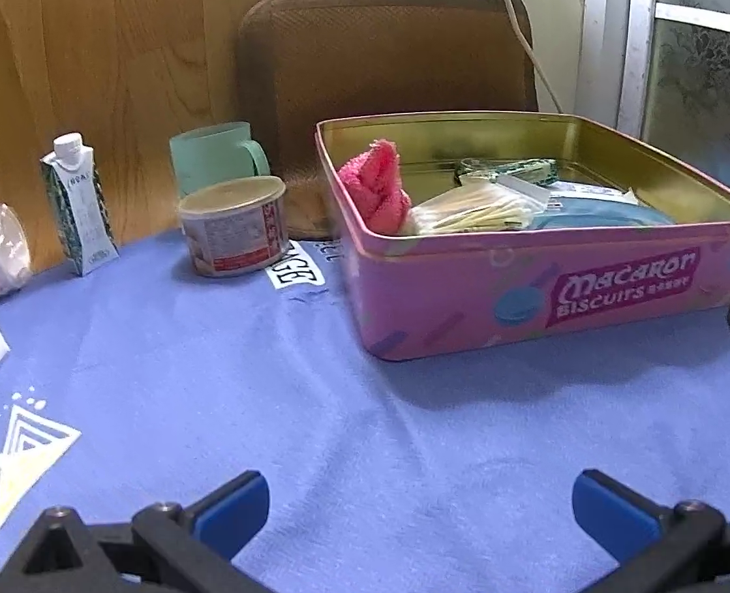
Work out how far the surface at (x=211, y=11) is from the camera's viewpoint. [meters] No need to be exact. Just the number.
0.44
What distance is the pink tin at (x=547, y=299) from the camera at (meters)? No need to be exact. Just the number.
0.25
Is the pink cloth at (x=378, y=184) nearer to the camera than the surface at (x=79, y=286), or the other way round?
pink cloth at (x=378, y=184)
